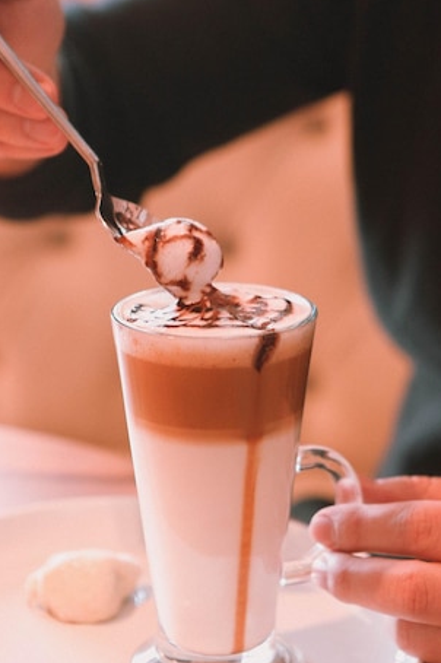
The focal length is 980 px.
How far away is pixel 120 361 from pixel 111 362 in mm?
940

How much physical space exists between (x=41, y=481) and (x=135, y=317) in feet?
1.38

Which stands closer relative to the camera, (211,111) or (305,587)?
(305,587)

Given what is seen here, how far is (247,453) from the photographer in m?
0.46

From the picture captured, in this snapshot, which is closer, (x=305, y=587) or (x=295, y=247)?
(x=305, y=587)

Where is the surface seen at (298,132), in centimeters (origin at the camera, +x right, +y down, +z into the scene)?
(10, -26, 126)

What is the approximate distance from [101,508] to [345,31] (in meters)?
0.60

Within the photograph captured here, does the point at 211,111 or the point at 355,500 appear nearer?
the point at 355,500

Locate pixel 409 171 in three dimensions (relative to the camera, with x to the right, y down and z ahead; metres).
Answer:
(0.18, -0.15, 0.93)

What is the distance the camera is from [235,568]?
18.9 inches

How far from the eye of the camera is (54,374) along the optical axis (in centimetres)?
144

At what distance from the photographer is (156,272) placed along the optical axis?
471 millimetres

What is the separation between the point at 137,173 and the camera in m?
1.00

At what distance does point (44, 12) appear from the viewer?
2.31 ft

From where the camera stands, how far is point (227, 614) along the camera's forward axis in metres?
0.49

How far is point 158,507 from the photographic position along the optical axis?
0.48 m

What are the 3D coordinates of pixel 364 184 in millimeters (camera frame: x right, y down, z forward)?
(142, -145, 966)

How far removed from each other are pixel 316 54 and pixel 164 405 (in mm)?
666

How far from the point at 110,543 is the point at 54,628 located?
3.9 inches

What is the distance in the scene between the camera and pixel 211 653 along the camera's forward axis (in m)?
0.50

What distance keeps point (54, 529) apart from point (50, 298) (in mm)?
790

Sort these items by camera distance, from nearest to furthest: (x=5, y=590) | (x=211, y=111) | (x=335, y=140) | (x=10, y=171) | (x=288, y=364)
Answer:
1. (x=288, y=364)
2. (x=5, y=590)
3. (x=10, y=171)
4. (x=211, y=111)
5. (x=335, y=140)

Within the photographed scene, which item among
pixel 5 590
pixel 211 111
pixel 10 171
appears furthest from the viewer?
pixel 211 111
